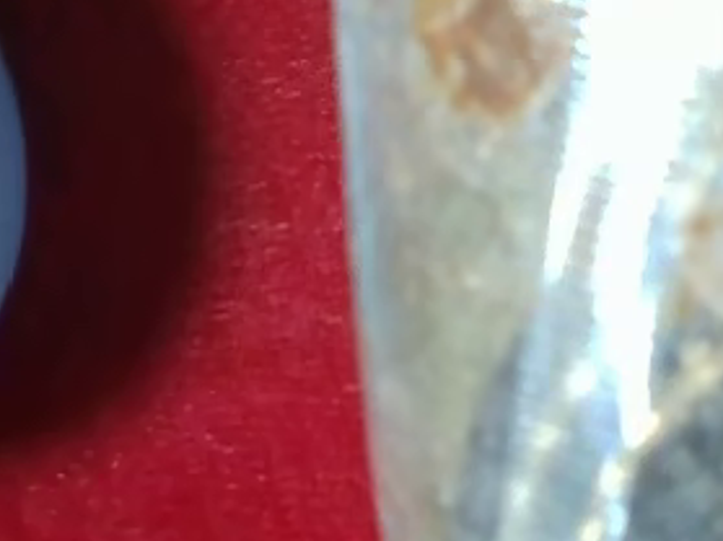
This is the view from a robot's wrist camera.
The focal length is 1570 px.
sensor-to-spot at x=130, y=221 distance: 24.5 cm
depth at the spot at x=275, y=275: 24.2 cm
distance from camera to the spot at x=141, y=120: 24.1 cm
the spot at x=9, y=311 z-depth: 25.3 cm
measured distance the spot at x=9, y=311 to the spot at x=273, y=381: 4.3 cm
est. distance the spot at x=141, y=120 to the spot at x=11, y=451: 5.8 cm
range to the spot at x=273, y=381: 24.6 cm
